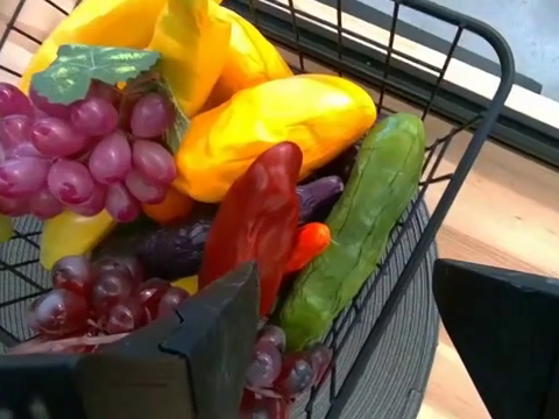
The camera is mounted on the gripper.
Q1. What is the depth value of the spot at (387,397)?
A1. 260 millimeters

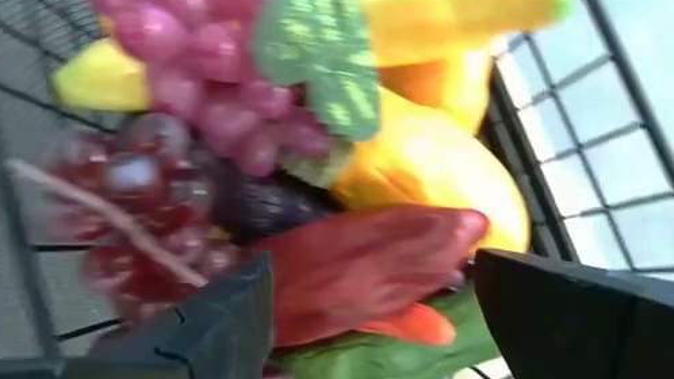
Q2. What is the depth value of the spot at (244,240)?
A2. 184 millimeters

